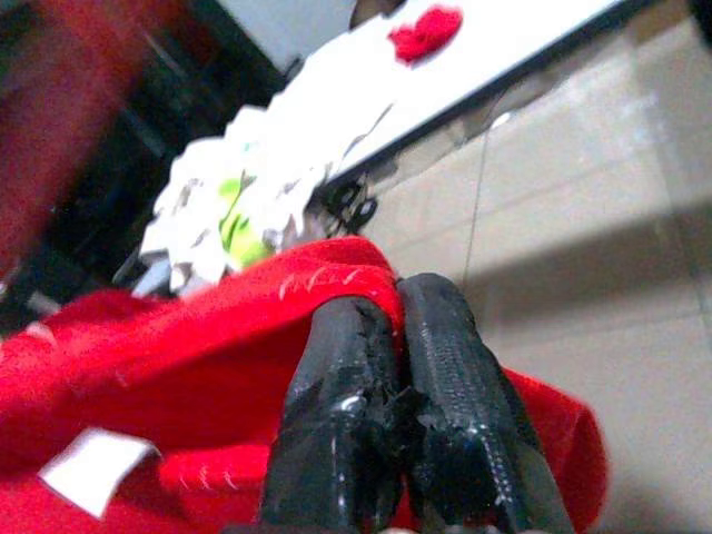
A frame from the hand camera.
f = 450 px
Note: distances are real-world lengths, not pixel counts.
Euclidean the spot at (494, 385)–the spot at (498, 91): 38.4cm.
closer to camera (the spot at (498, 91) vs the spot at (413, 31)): The spot at (498, 91).
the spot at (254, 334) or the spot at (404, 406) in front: The spot at (404, 406).
